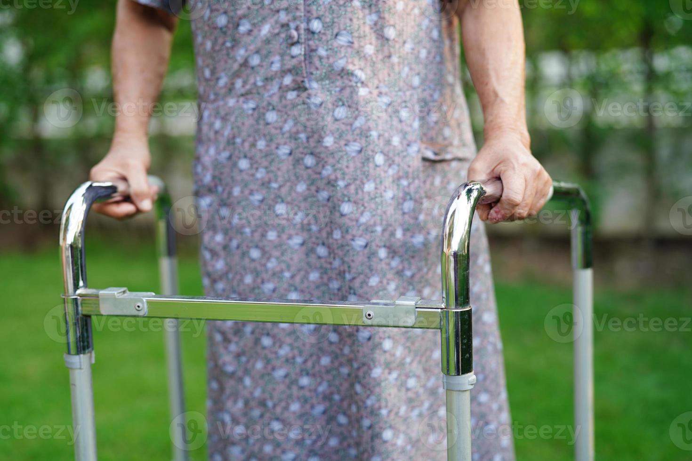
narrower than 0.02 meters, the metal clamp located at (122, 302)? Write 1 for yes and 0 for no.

0

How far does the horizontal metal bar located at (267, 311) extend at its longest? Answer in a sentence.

Based on the photo, the length of the horizontal metal bar located at (267, 311) is estimated at 0.41 meters.

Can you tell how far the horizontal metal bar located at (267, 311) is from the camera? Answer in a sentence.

The z-distance from the camera to the horizontal metal bar located at (267, 311) is 1.16 meters.

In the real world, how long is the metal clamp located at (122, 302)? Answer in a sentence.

Judging from the image, the metal clamp located at (122, 302) is about 0.06 meters long.

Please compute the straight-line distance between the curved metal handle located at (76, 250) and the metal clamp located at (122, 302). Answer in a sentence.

The segment joining the curved metal handle located at (76, 250) and the metal clamp located at (122, 302) has a length of 0.09 meters.

